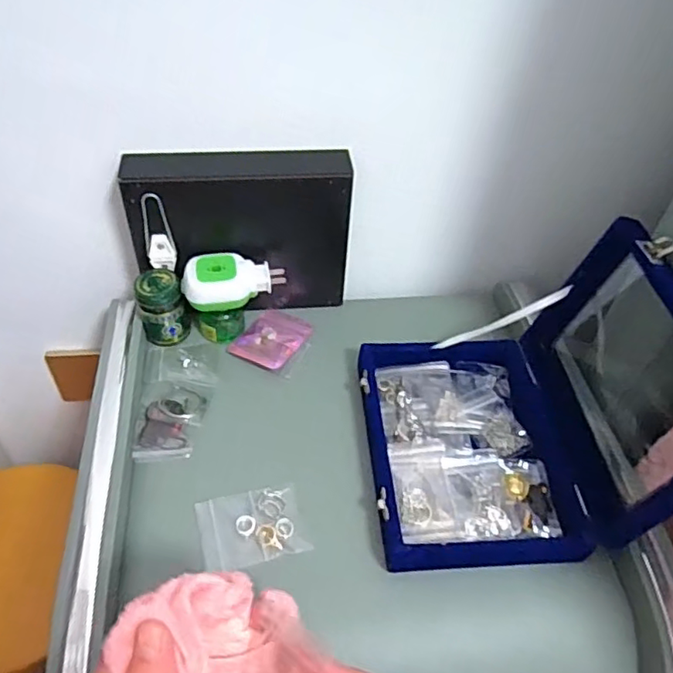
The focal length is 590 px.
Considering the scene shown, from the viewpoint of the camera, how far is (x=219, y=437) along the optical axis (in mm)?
511

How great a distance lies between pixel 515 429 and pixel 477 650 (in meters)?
0.180

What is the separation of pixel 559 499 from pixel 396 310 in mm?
268

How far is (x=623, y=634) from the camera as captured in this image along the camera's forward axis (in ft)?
1.461

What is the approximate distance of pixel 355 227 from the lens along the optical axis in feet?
2.354

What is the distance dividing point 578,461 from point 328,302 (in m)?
0.283

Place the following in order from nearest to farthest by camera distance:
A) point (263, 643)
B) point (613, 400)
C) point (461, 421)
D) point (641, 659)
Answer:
point (263, 643) → point (641, 659) → point (461, 421) → point (613, 400)

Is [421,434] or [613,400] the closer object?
[421,434]

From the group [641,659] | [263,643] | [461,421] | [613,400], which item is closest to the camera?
[263,643]

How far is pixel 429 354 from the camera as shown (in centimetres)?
56.0

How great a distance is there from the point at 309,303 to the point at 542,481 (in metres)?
0.283

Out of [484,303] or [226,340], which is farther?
[484,303]

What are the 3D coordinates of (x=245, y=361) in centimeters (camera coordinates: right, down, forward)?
(-8.8, 2.5, 56.5)

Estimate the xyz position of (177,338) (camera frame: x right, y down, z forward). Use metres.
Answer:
(-0.158, 0.002, 0.581)

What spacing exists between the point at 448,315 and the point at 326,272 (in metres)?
0.150

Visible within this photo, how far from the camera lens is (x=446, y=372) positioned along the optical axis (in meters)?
0.553

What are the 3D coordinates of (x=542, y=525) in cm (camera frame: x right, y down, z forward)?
(15.8, 14.5, 45.9)

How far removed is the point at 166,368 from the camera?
556mm

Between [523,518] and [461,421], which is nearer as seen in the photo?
[523,518]

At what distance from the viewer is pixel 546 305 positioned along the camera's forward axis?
52.4 centimetres

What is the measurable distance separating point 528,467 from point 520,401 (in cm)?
7.2

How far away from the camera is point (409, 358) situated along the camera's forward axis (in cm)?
55.8

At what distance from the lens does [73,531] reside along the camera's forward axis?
16.82 inches
